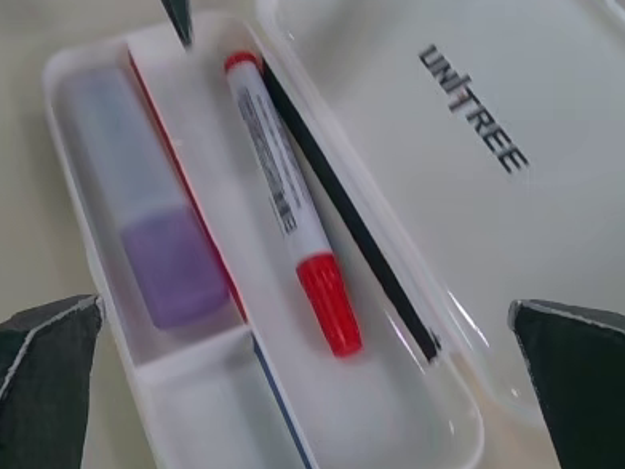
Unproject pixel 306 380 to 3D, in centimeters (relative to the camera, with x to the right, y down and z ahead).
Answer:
(-0.2, 4.5, 19.6)

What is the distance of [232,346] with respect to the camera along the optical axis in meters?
0.194

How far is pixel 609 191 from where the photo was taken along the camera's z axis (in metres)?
0.180

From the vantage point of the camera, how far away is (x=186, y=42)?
20.6 cm

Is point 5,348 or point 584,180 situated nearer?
point 5,348

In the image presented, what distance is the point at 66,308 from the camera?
0.289 feet

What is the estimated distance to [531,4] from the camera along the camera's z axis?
0.197 m

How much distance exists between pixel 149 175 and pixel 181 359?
7.0cm

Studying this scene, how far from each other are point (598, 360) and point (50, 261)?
0.181 m

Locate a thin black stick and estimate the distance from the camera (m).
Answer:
(362, 234), 0.216 m

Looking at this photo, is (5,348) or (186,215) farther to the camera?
(186,215)

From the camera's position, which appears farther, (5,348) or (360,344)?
(360,344)

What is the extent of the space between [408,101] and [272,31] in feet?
0.236

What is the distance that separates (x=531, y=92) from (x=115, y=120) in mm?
146

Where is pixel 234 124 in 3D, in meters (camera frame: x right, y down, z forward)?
(-0.030, -0.043, 0.246)

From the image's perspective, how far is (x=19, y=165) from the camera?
0.232m

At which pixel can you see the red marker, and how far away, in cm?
[294, 224], 21.5 cm

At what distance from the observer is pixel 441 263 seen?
0.677 ft

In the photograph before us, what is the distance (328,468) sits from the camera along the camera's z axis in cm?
18.2
